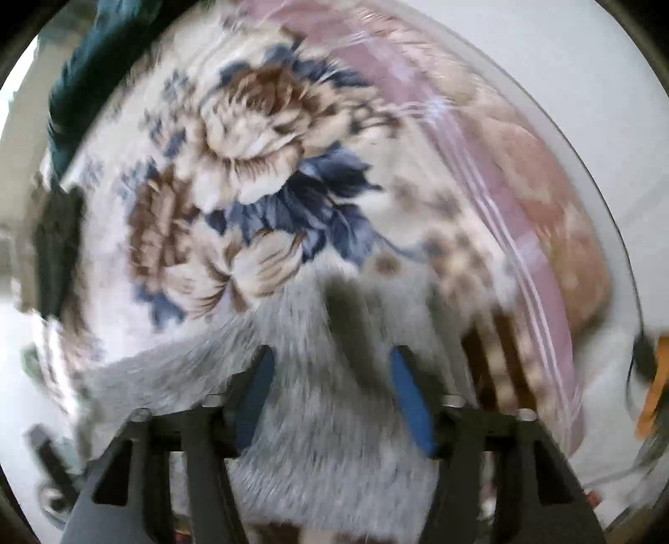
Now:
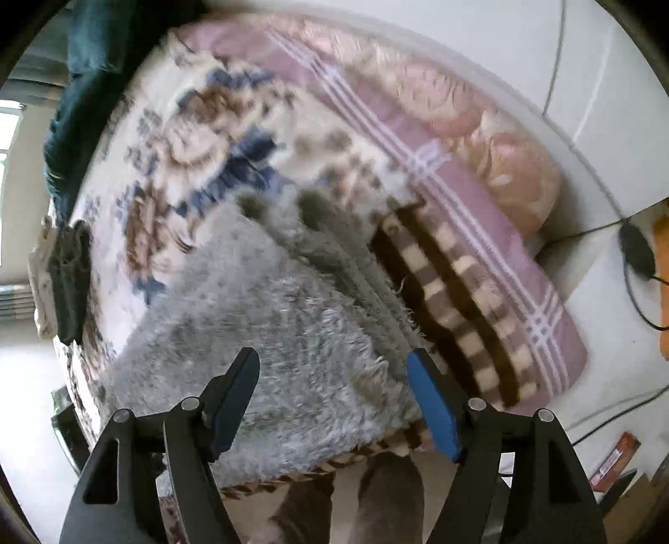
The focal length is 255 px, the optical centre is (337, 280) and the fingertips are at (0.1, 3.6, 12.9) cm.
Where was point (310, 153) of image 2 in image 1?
[412, 210]
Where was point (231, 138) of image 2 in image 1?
[302, 149]
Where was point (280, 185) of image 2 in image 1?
[370, 240]
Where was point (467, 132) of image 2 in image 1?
[552, 222]
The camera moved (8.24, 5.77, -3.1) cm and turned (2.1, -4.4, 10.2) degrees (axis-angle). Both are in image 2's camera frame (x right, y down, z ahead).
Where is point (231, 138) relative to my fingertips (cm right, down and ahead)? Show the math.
In image 1: (302, 149)
Lens distortion: too large to triangulate
Depth by eye ≈ 23.1 cm
Right of the camera ≈ -11.8 cm
Down from the camera ≈ -15.6 cm
Offset = (right, down, depth) − fingertips = (-11.8, -15.6, 23.1) − (0.1, 3.6, 12.9) = (-11.9, -19.2, 10.2) cm
Between the fingers? no
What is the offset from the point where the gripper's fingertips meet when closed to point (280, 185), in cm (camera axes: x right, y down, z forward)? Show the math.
In image 1: (370, 240)
Lens distortion: small
Corrected for the turn = (370, 240) rotated by (-2.1, 4.4, -10.2) degrees = (383, 242)
Parallax in x = 383 − 280 = 103 px
Pixels from centre = 383 − 337 = 46 px
Depth = (focal length × move right − pixels from centre × move ahead) ÷ parallax = (255 × 8.24 − 46 × (-3.1)) ÷ 103 = (2101.2 − (-142.6)) ÷ 103 = 2243.8 ÷ 103 = 21.8 cm
Right of the camera ≈ -5.2 cm
Down from the camera ≈ -8.6 cm
Offset = (right, down, depth) − fingertips = (-5.2, -8.6, 21.8) − (0.1, 3.6, 12.9) = (-5.3, -12.2, 8.9) cm
Between the fingers? no
